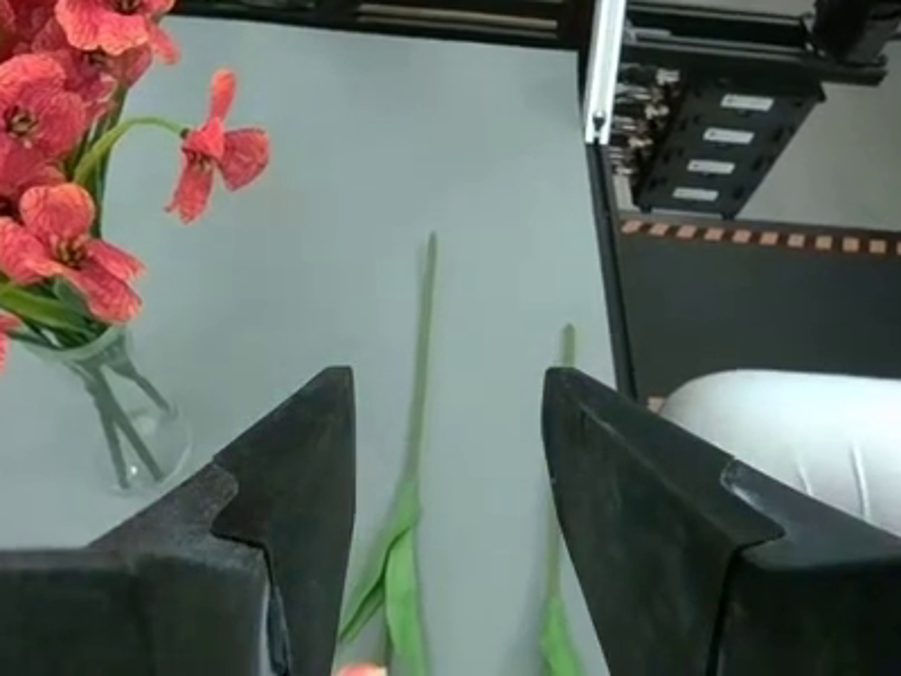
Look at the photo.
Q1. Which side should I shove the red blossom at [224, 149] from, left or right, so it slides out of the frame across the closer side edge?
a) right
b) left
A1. a

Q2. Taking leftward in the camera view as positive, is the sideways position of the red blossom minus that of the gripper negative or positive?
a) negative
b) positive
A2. b

